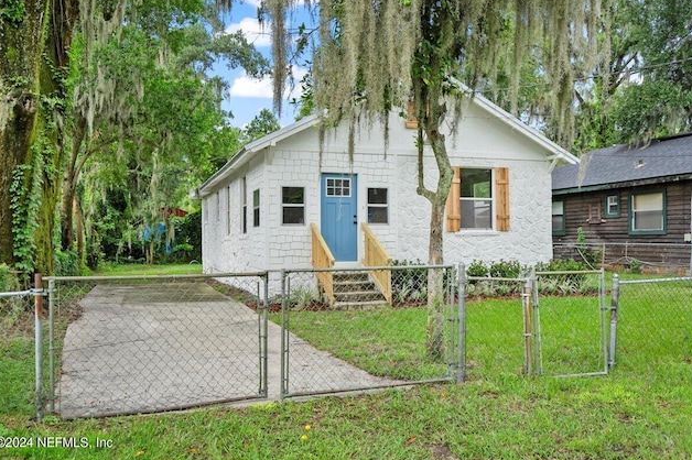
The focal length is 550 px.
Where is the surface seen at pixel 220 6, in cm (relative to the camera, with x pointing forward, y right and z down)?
(943, -215, -386)

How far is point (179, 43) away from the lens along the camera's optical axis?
1541cm

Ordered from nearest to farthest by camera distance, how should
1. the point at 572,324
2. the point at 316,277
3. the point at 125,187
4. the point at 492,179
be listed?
the point at 572,324, the point at 316,277, the point at 492,179, the point at 125,187

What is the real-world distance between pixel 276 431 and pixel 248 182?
913 centimetres

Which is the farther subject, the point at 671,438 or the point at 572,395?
the point at 572,395

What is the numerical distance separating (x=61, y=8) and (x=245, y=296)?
6.02 m

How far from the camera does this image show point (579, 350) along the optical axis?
5945 millimetres

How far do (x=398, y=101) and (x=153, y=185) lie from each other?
16522mm

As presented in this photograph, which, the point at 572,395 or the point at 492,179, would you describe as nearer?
the point at 572,395

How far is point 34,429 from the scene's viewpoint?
351 cm

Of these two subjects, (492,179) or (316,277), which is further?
(492,179)

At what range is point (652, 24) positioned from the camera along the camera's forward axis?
20.0 meters

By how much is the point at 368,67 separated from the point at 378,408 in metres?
3.06

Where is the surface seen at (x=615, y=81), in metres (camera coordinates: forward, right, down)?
(21.01, 10.31, -5.67)

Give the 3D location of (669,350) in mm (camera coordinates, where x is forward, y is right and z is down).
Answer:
(5943, 3497, 1305)

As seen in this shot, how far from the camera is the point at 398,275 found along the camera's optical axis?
34.6 feet

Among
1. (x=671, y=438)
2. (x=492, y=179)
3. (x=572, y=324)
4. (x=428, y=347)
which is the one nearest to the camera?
(x=671, y=438)

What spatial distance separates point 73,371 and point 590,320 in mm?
6576

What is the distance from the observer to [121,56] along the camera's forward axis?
1290 centimetres

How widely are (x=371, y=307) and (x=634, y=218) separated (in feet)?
34.9

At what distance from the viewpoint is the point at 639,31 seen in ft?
66.1

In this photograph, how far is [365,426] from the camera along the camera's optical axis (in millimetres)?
3739

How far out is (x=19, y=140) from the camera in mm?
7676
